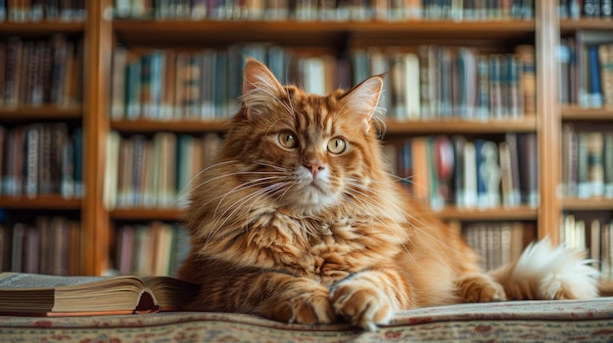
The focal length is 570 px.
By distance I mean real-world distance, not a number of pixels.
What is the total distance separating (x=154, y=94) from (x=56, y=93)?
41 cm

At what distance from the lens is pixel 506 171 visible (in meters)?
2.38

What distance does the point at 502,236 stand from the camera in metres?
2.42

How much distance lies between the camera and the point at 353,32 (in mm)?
2428

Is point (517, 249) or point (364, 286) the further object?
point (517, 249)

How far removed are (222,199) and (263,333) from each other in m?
0.36

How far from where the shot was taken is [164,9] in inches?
94.3

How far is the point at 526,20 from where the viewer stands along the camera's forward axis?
2.37 metres

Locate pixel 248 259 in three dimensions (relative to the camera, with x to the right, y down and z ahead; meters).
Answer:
(-0.11, 0.16, 1.06)

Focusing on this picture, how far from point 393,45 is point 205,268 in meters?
1.84

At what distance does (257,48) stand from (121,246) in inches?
40.9

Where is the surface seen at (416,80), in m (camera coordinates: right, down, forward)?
(0.47, -0.38, 2.39)

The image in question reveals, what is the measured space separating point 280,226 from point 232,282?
0.14 m

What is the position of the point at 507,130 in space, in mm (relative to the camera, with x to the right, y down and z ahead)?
(846, -173, 2379)

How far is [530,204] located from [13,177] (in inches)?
85.1

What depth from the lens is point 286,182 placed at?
3.58 ft

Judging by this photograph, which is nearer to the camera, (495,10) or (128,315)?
(128,315)

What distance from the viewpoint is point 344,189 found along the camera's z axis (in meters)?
1.13

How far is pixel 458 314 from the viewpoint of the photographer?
856mm

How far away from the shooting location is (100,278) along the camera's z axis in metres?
1.07
